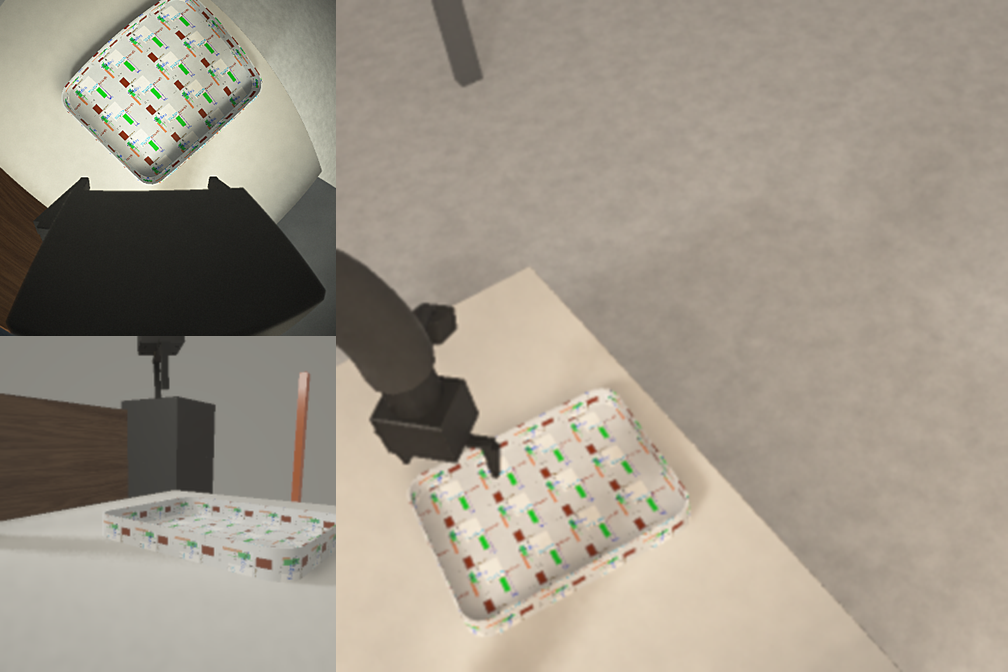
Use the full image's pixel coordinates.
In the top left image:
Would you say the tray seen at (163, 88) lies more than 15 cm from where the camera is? Yes
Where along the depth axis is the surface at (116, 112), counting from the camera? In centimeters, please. Approximately 28.6 cm
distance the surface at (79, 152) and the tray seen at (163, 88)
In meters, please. Approximately 0.180 m
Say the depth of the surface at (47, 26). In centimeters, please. Approximately 21.0 cm
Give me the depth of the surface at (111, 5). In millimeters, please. Approximately 221 mm
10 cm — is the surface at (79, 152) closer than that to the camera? No
